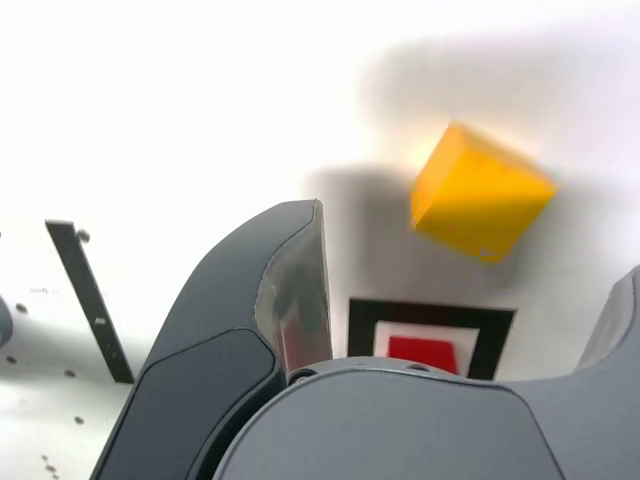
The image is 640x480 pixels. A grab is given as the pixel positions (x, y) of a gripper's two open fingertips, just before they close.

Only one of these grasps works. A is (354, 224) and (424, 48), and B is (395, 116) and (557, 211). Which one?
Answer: B

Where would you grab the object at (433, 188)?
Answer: [[419, 236], [523, 113]]

